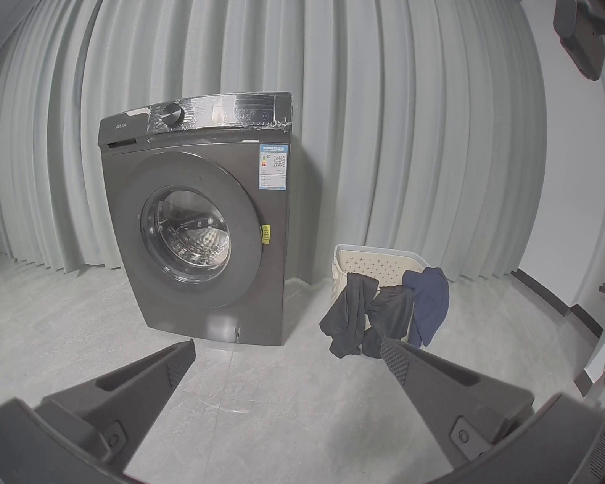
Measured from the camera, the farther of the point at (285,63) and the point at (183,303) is the point at (285,63).
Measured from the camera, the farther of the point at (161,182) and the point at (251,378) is the point at (251,378).
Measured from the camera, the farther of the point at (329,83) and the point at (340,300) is the point at (329,83).
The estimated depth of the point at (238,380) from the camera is 57.5 cm.
